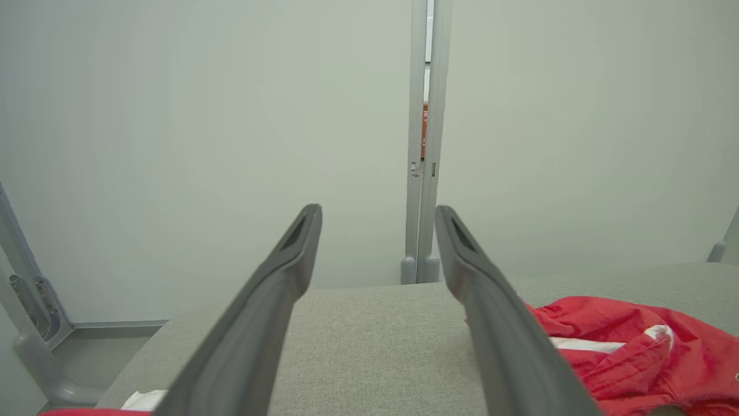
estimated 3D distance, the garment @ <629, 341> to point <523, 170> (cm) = 49.0
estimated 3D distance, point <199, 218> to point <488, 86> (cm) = 75.3
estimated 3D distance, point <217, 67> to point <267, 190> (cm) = 28.2
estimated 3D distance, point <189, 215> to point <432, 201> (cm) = 60.5
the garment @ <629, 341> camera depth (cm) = 27.4
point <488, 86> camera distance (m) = 0.623
